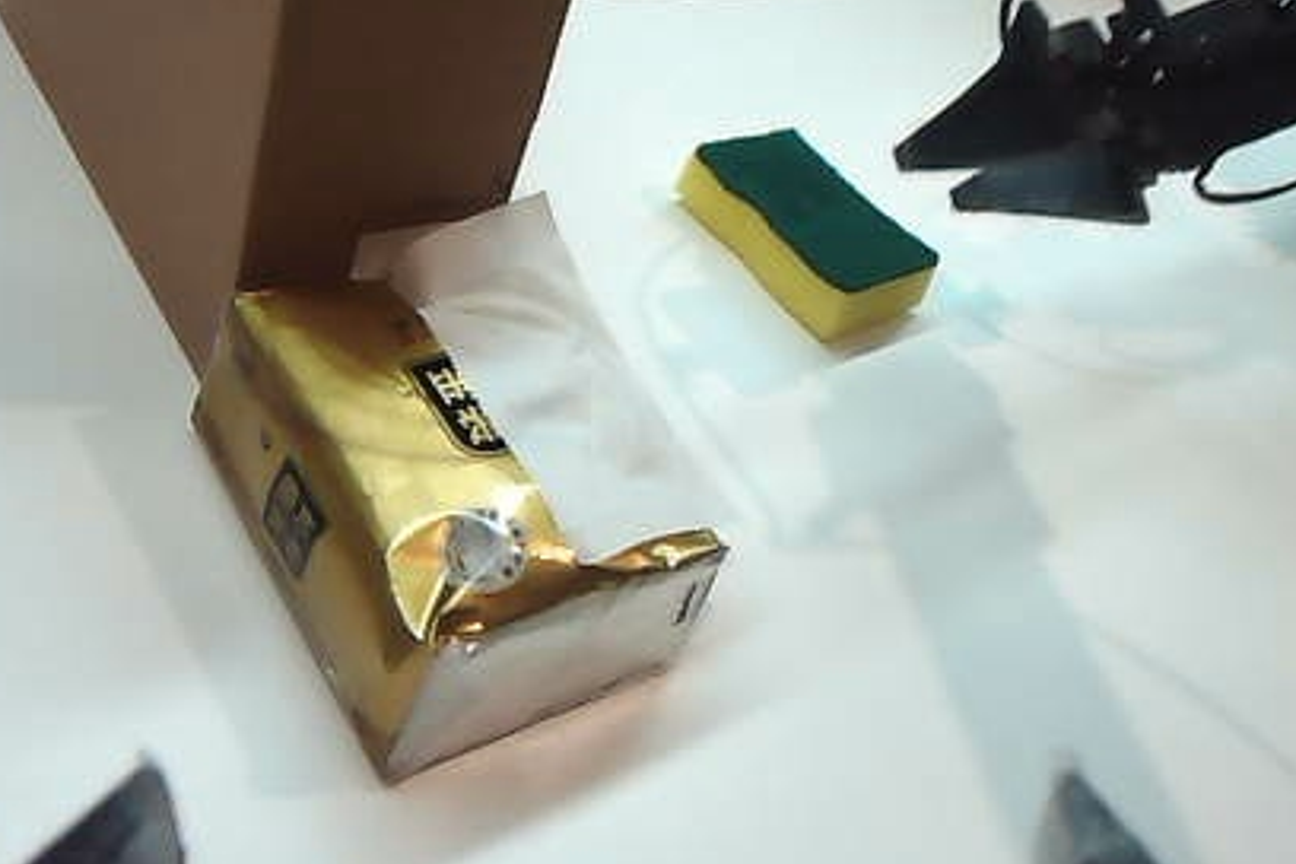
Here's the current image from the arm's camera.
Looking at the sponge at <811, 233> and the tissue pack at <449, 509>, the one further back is the sponge.
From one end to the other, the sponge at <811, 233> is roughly 0.115 m.
